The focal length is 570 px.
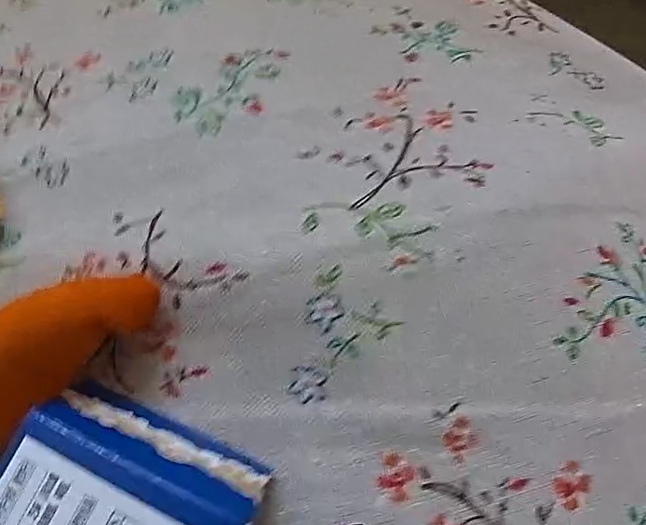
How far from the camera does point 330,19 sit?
0.722 feet

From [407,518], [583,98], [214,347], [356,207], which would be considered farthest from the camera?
[583,98]

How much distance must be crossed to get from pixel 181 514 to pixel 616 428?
0.108m

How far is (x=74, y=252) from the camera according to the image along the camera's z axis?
0.153 metres

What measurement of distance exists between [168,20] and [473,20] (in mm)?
124

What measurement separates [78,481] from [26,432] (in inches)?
0.70

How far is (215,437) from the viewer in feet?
0.424

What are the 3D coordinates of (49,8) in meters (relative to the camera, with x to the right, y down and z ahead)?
(-0.115, -0.126, 0.229)

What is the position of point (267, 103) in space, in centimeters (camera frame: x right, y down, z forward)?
(-1.6, -5.3, 18.7)

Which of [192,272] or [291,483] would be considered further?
[192,272]

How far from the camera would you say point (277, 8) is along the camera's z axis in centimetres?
22.3

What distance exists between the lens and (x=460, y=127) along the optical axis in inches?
7.18

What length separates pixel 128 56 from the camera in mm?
204

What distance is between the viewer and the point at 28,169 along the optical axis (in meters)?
0.171

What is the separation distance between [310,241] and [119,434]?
0.232 ft

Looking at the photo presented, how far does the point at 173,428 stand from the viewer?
12.6 centimetres

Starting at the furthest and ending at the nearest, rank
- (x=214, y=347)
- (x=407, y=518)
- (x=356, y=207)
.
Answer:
(x=356, y=207) → (x=214, y=347) → (x=407, y=518)

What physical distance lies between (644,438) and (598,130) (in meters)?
0.107

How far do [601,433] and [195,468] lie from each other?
0.100m

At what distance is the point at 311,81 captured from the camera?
19.5cm

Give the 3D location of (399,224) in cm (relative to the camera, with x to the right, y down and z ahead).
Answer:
(2.1, -1.1, 15.8)

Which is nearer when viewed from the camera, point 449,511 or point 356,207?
point 449,511
